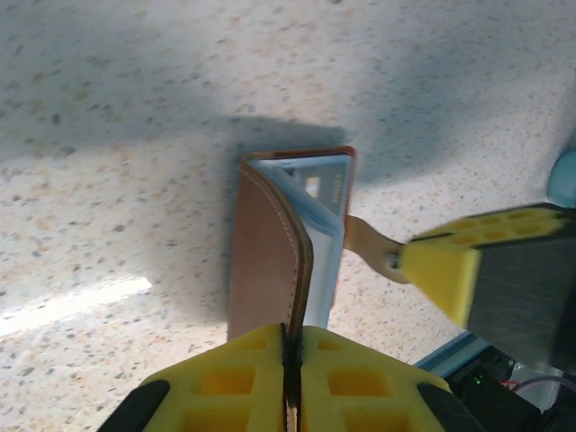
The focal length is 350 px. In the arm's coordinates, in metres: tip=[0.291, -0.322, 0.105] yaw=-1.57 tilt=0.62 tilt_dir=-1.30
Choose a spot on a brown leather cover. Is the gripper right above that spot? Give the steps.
Brown leather cover: pixel (261, 306)
Where the gripper would land: (182, 237)
Offset right in the picture ~ 0.009 m
Offset up in the picture ~ -0.009 m
Picture right, in the arm's axes = (cos(yaw), sin(yaw)) = (cos(-1.57), sin(-1.57)) = (0.001, -1.000)
Picture up, in the arm's axes = (-sin(yaw), cos(yaw)) = (1.000, 0.001)
Move = offset right * picture right + offset up * picture up = 0.009 * (0.001, -1.000) + (-0.009) * (1.000, 0.001) = (-0.009, -0.009) m
Goal = tip + move = (0.291, -0.322) + (-0.009, -0.009) = (0.282, -0.331) m
Length of the move = sqrt((-0.009)**2 + (-0.009)**2) = 0.013 m
Lined up (within 0.02 m)? 0.013 < 0.02, so yes
